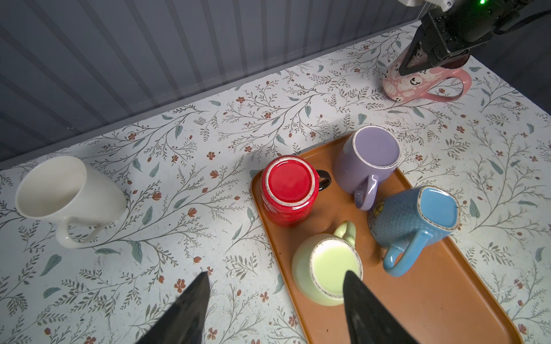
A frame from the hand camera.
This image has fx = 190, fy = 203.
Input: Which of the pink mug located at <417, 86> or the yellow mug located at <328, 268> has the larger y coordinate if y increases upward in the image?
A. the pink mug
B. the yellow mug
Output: A
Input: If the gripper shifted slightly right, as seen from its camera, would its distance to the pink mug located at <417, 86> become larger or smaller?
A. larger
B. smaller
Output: B
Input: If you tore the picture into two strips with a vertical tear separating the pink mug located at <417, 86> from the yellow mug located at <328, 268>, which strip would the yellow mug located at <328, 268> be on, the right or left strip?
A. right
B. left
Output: B
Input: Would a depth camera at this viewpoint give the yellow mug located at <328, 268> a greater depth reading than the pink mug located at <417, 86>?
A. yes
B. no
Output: B
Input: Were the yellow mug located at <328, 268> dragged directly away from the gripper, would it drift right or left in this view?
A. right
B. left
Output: A
